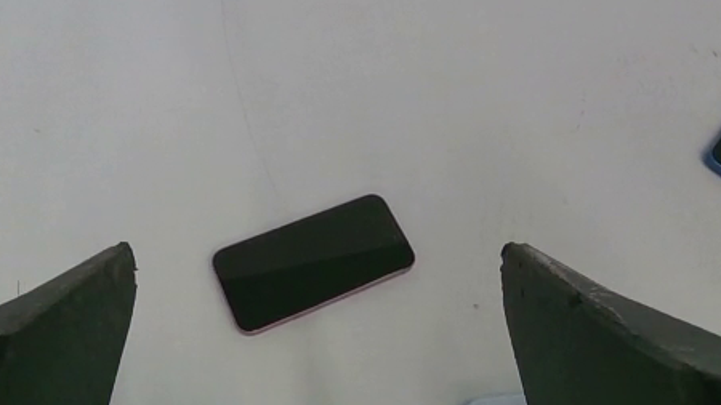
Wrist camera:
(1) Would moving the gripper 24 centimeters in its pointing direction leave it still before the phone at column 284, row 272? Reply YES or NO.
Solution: NO.
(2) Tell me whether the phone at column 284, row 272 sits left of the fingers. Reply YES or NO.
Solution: YES.
